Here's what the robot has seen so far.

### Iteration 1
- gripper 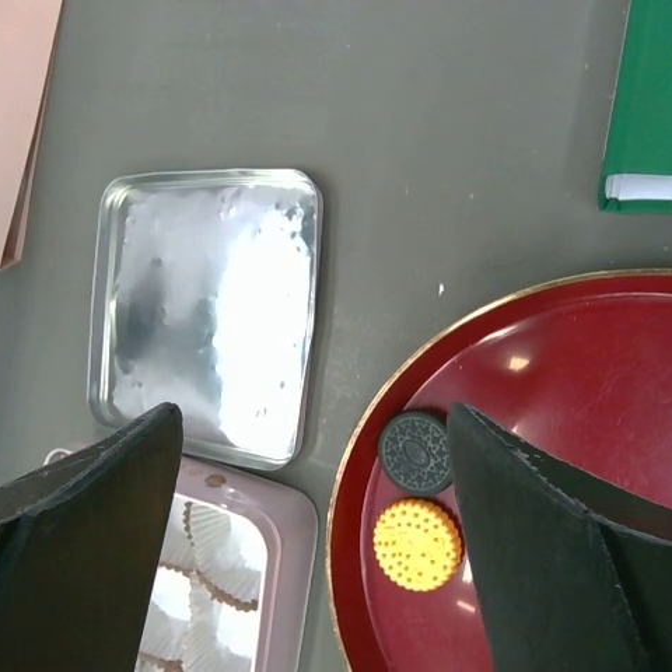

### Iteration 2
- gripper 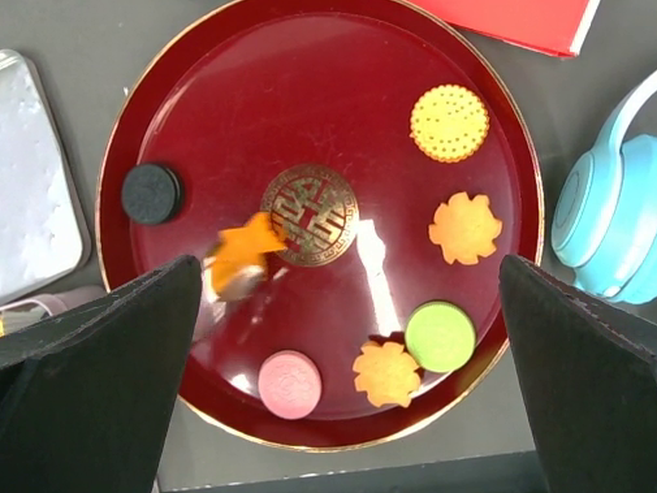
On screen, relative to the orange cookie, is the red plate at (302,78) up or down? up
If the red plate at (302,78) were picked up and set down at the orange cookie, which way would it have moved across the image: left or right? right
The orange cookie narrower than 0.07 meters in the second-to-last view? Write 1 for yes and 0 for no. 1
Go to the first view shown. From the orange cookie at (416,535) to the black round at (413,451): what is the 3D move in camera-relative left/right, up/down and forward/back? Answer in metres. left 0.002, up 0.045, back 0.002
